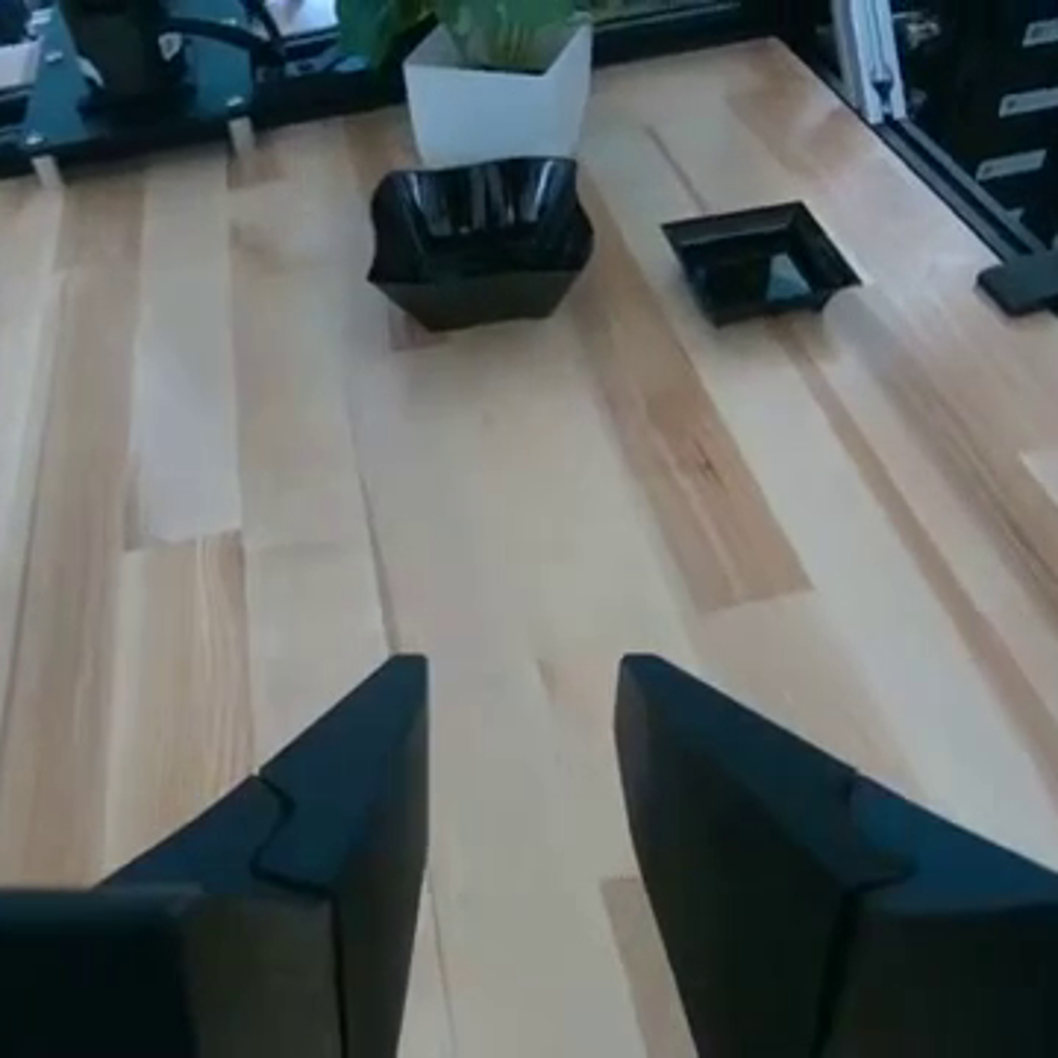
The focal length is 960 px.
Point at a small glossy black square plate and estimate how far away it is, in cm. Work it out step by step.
Position in the image: (483, 224)
Edges: (375, 256), (591, 232)
Size in pixels = √((591 - 375)² + (256 - 232)²) = 217 px
Real size ≈ 8.8 cm
Distance = focal length · real size / size in pixels = 960 · 8.8 / 217 = 38.9 cm
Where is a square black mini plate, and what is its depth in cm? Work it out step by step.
Position in the image: (765, 265)
Edges: (685, 275), (836, 251)
Size in pixels = √((836 - 685)² + (275 - 251)²) = 153 px
Real size ≈ 6.0 cm
Distance = focal length · real size / size in pixels = 960 · 6.0 / 153 = 37.6 cm
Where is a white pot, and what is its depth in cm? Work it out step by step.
Position in the image: (489, 116)
Edges: (410, 97), (586, 94)
Size in pixels = √((586 - 410)² + (97 - 94)²) = 176 px
Real size ≈ 8.1 cm
Distance = focal length · real size / size in pixels = 960 · 8.1 / 176 = 44.2 cm
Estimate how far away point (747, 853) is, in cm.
7.1
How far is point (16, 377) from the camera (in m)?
0.408
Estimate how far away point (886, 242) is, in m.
0.407
